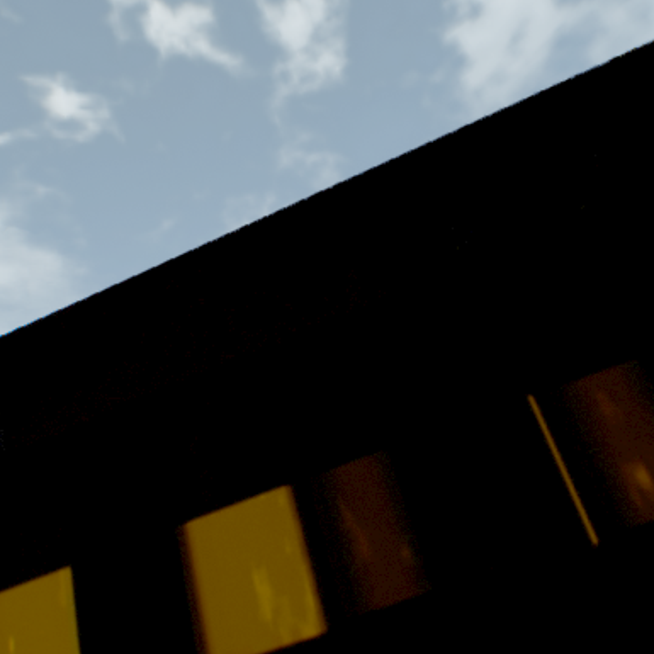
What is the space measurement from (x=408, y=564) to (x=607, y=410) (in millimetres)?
275

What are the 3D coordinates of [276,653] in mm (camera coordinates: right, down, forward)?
(-53, 351, 607)

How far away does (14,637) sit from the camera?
72cm

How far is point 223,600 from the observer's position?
0.64 m

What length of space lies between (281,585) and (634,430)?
421mm

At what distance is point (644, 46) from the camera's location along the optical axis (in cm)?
63

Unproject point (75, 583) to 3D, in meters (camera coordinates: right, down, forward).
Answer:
(-0.31, 0.32, 0.71)

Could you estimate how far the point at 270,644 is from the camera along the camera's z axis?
611 mm

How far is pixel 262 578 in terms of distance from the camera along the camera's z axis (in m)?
0.63

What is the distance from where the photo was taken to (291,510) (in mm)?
642

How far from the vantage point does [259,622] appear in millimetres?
621

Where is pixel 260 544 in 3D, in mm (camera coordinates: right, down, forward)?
(-74, 249, 644)

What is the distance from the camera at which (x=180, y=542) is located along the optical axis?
0.68 m

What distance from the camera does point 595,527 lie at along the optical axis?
54cm
